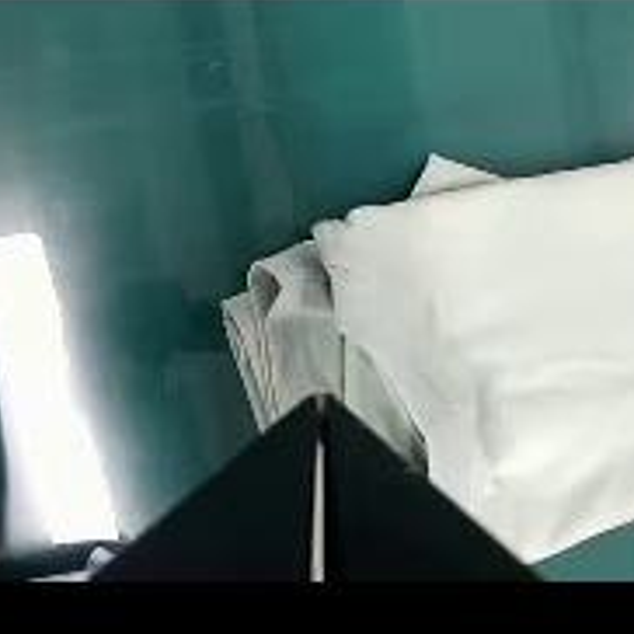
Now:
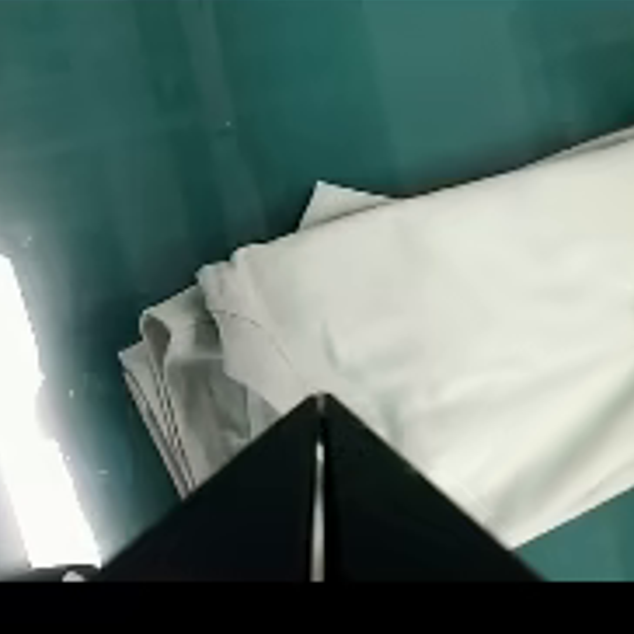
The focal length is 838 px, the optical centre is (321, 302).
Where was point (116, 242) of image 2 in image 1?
[151, 222]
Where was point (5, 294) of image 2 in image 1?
[40, 270]
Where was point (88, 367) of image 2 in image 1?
[119, 345]
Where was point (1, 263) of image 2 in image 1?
[33, 239]
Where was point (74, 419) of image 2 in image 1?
[104, 396]
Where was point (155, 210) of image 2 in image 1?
[190, 193]
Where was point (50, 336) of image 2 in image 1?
[83, 313]
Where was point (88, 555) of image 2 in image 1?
[113, 530]
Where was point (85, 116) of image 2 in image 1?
[124, 97]
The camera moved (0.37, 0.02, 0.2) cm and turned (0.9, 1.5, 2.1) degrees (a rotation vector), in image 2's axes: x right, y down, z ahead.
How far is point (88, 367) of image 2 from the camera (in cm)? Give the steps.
In image 1: (119, 345)
Lens distortion: small
Corrected for the turn = (119, 345) rotated by (-0.9, -1.5, -2.1) degrees = (97, 366)
Shift in x = 97 − 88 = 9 px, too small to triangulate
Estimated depth ≈ 39.4 cm
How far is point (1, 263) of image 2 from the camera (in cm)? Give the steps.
In image 1: (33, 239)
Lens distortion: small
Corrected for the turn = (33, 239) rotated by (-0.9, -1.5, -2.1) degrees = (7, 263)
Shift in x = 7 − 1 = 6 px, too small to triangulate
Estimated depth ≈ 38.5 cm
